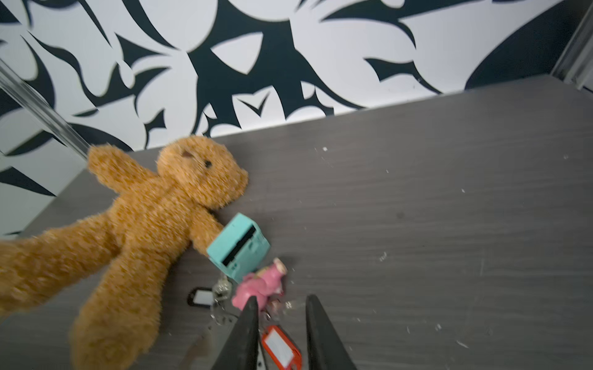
Input: State the distance between the gripper fingertips and the red tag. I need it in cm. Reply in plain English.
Output: About 15.5 cm.
Input: the tan teddy bear or the teal toy closer to fingers
Reply in plain English.
Output: The teal toy, it's closer.
